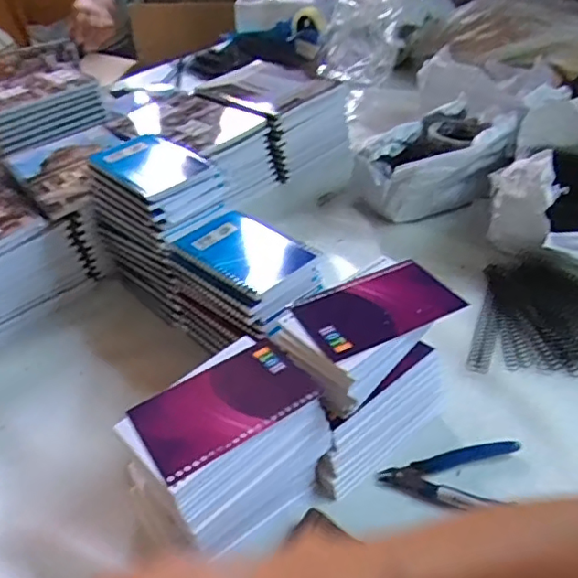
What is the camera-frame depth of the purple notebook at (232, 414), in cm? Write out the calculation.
Edge pixels: (148, 455), (296, 366)
Physical span across the line of sight ~ 13.0 cm
Span in pixels = sqrt((296 - 148)**2 + (455 - 366)**2) = 173 px
Focal length ~ 570 px
Distance from the camera = focal length * physical span / span in pixels = 570 * 13.0 / 173 = 42.8 cm
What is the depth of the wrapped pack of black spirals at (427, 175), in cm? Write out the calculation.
Edge pixels: (352, 179), (517, 129)
Physical span across the line of sight ~ 23.3 cm
Span in pixels = sqrt((517 - 352)**2 + (179 - 129)**2) = 172 px
Distance from the camera = focal length * physical span / span in pixels = 570 * 23.3 / 172 = 77.2 cm
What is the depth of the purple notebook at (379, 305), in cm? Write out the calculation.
Edge pixels: (309, 336), (441, 282)
Physical span across the line of sight ~ 11.8 cm
Span in pixels = sqrt((441 - 309)**2 + (336 - 282)**2) = 143 px
Distance from the camera = focal length * physical span / span in pixels = 570 * 11.8 / 143 = 47.0 cm
